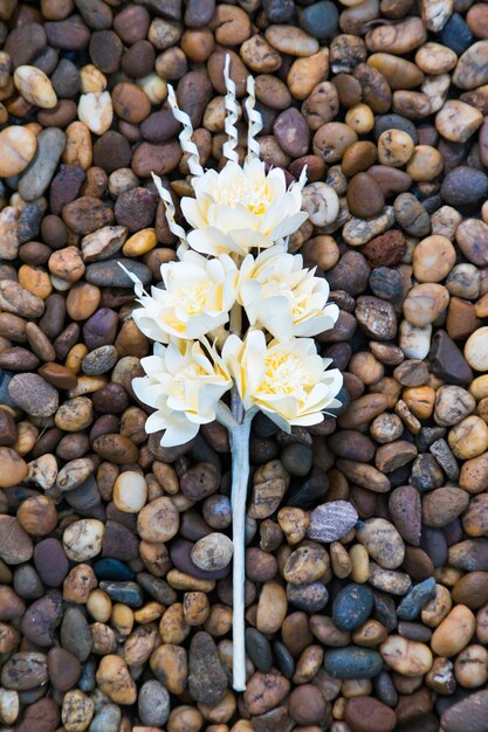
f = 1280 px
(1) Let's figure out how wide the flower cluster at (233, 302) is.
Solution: 8.2 centimeters
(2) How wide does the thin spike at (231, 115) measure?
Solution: 0.5 centimeters
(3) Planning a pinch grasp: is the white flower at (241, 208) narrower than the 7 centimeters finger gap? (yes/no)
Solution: Yes
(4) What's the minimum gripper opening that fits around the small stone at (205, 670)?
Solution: 1.4 centimeters
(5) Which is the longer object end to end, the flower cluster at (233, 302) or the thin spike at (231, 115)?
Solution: The flower cluster
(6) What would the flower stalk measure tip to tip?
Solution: 12.0 centimeters
